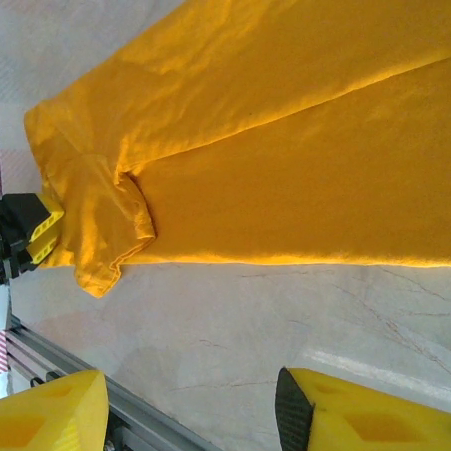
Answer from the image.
How far does the hand need to go straight ahead to be even with the cloth at [288, 130]?
That'd be 0.189 m.
In this wrist-cam shot, is the cloth at [288, 130] right of the fingers?
Yes
